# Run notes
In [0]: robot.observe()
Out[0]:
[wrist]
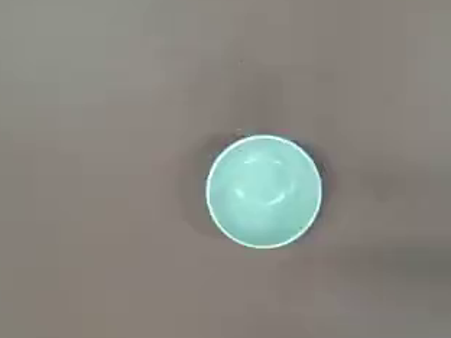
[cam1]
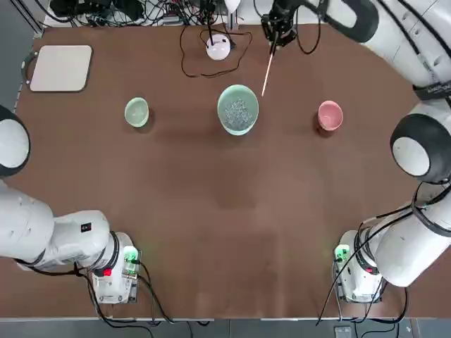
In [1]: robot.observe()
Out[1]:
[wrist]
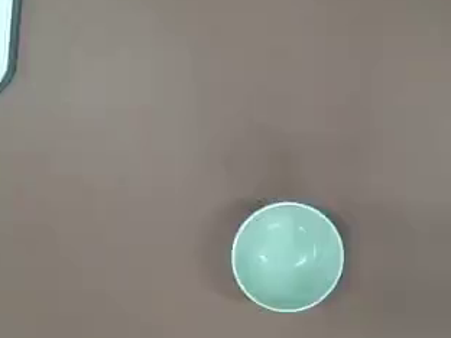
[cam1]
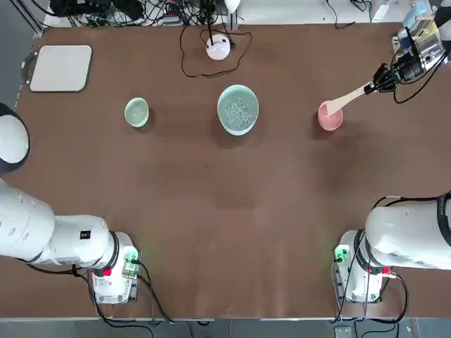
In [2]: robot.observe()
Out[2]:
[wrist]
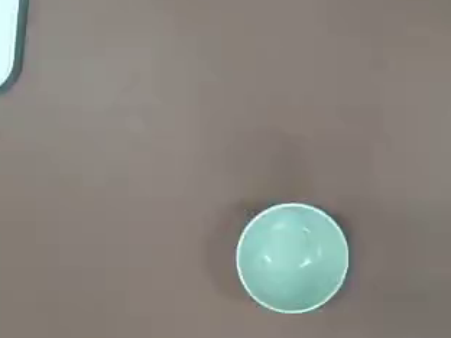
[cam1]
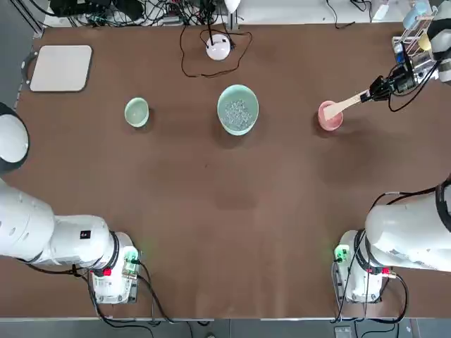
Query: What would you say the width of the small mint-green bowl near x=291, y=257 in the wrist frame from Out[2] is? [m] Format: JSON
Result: {"estimate_m": 0.124}
